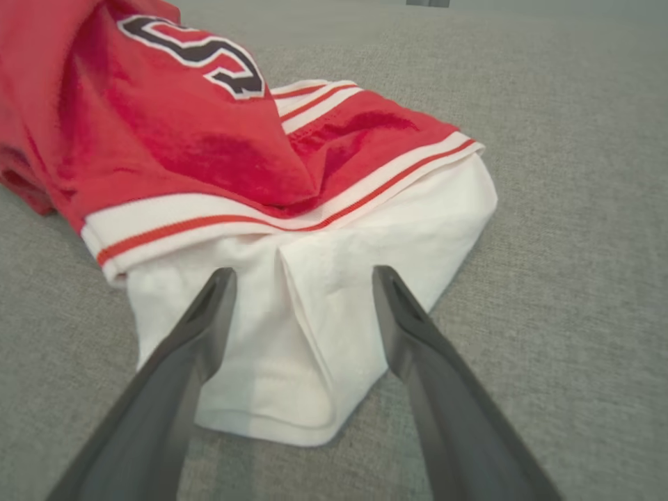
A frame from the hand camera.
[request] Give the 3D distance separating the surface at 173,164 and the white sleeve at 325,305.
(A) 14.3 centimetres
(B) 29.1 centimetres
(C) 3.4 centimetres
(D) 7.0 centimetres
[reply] D
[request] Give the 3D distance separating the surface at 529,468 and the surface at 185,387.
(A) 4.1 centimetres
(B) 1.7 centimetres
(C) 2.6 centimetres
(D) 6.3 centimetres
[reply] D
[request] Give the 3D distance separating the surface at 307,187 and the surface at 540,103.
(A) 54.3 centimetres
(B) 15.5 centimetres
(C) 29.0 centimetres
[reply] B
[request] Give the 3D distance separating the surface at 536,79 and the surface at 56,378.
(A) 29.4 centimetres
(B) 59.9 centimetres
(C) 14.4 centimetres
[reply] A
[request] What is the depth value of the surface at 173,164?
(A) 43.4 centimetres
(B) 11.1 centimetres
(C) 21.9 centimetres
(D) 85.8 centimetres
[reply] B
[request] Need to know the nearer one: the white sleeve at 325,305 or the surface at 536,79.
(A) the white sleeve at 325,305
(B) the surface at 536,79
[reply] A
